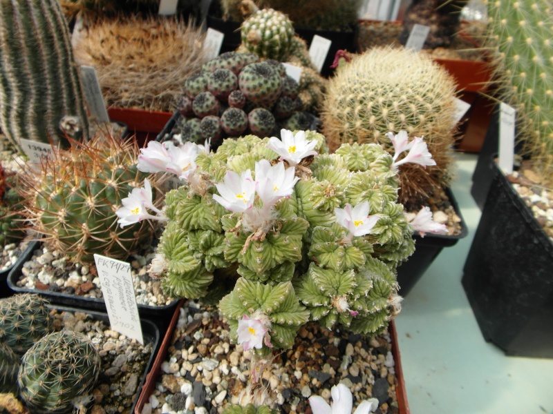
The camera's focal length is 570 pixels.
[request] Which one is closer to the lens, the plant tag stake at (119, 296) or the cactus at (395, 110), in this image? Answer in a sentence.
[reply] The nearer one is the plant tag stake.
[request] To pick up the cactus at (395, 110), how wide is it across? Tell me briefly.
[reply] About 9.3 centimeters, judging by the image.
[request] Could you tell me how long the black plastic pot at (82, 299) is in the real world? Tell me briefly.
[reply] Approximately 9.5 centimeters.
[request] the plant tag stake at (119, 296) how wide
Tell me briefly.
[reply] 1.5 centimeters, roughly.
